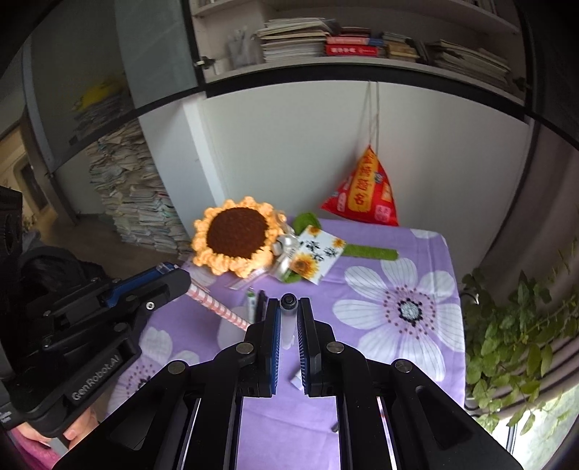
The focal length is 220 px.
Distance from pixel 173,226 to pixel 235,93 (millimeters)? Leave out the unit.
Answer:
818
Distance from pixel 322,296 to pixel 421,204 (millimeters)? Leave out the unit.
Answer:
497
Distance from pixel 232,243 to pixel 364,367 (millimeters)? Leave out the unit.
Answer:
376
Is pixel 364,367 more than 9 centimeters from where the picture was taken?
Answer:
no
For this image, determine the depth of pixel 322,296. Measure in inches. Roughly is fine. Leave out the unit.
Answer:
15
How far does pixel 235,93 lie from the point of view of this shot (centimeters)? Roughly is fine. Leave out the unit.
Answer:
52
